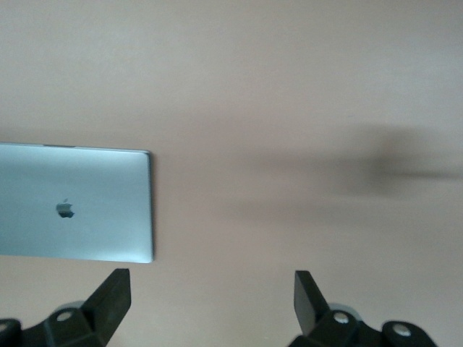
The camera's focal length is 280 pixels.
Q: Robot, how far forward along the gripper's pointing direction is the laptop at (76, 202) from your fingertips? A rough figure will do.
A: 13in
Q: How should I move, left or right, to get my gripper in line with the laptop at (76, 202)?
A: left
